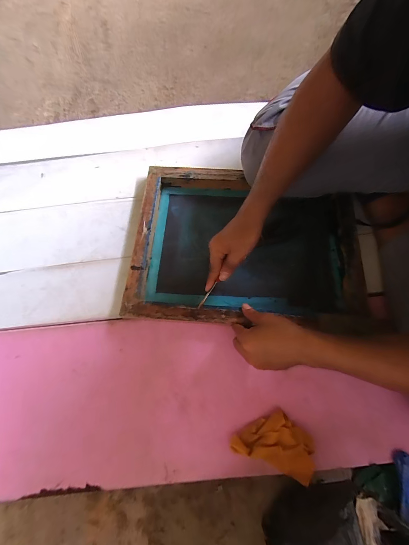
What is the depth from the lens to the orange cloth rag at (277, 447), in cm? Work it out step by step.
Edge pixels: (231, 434), (314, 474)
True size parallel to the image plane ~ 15.1 cm
Size in the image = sqrt((314 - 231)**2 + (474 - 434)**2) = 92 px
Focal length ~ 240 px
Depth = focal length * true size / size in the image = 240 * 15.1 / 92 = 39.4 cm
